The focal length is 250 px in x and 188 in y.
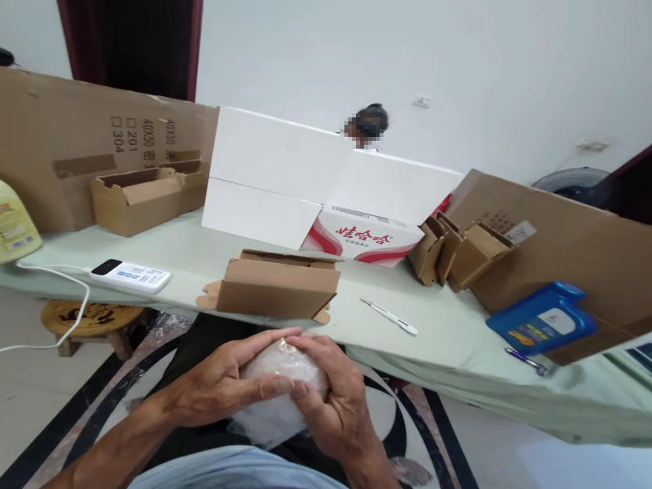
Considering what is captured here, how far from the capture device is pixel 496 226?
3.174 ft

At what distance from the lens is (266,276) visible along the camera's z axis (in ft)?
1.359

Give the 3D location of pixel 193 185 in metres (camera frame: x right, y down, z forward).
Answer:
(-0.441, -0.262, 0.755)

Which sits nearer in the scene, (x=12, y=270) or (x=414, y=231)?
(x=12, y=270)

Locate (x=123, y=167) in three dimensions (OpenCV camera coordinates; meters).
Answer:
(-0.553, -0.279, 0.582)

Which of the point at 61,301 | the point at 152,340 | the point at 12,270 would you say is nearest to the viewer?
the point at 12,270

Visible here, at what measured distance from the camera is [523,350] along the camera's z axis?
29.17 inches

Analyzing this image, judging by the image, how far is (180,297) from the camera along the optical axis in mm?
606

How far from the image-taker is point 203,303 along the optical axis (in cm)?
48.9

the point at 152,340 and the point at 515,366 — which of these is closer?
the point at 515,366

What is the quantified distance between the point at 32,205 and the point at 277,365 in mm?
670

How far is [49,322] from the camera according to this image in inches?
20.98

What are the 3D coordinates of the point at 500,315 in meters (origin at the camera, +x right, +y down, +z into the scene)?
(0.472, 0.264, 0.803)

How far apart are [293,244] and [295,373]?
606 mm

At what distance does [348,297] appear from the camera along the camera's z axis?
68.4cm

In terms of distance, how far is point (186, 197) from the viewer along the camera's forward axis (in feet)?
2.477

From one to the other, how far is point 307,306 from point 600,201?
8.201ft

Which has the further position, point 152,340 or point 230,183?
point 152,340

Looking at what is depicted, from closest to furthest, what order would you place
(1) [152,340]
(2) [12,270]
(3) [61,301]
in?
(2) [12,270] < (3) [61,301] < (1) [152,340]

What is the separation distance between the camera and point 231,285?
0.407 meters

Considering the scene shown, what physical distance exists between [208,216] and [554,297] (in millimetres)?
938

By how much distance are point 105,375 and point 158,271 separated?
1.948 feet

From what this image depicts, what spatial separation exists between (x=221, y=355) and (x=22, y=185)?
2.025ft
